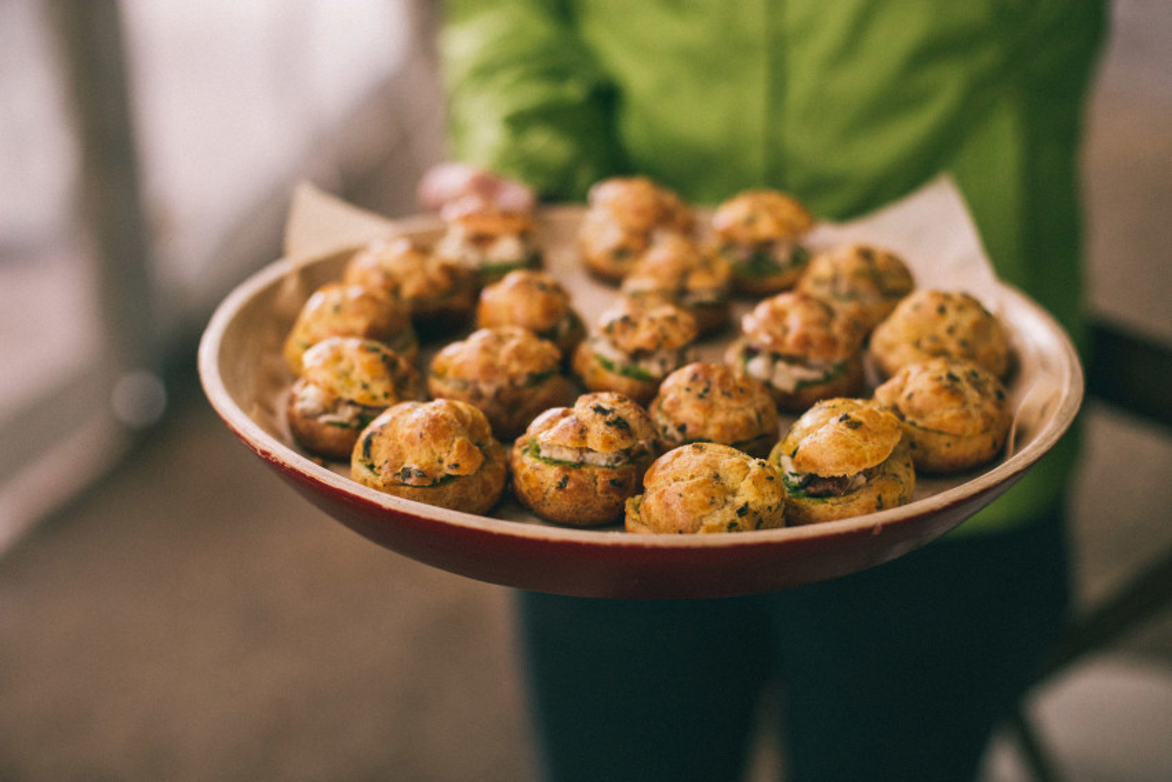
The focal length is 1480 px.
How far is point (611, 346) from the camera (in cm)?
66.4
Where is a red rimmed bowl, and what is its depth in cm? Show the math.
Position in the image: (612, 552)
Endpoints: (219, 414), (1012, 483)
Apparent size = sqrt((1012 - 219)**2 + (483 - 414)**2) = 796 px
True size ~ 28.5 cm
Distance from the camera = focal length * true size / apparent size = 1480 * 28.5 / 796 = 53.0 cm
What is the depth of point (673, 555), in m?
0.503
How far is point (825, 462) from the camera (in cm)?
56.6
